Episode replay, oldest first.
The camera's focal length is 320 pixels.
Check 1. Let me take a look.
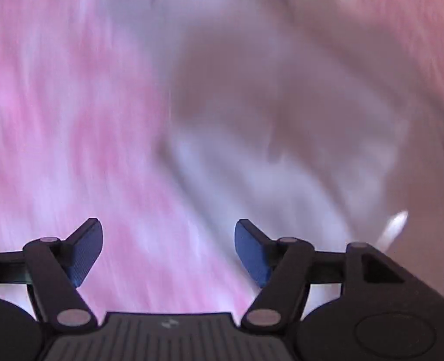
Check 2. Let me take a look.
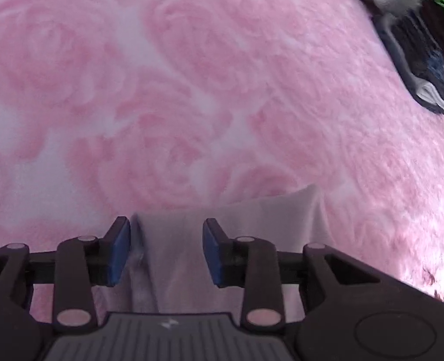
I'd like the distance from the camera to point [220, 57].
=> 0.309 meters
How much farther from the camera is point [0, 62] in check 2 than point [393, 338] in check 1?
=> 0.118 meters
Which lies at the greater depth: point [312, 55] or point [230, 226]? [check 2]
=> Point [312, 55]
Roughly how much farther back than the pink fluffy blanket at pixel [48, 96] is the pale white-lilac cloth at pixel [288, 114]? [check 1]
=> 0.051 meters
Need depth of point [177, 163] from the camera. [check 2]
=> 0.230 meters
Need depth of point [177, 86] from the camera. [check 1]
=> 0.257 meters
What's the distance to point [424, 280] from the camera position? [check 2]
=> 0.391 meters
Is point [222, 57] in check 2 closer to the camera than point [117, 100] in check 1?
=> No
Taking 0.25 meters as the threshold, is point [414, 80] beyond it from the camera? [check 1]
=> Yes
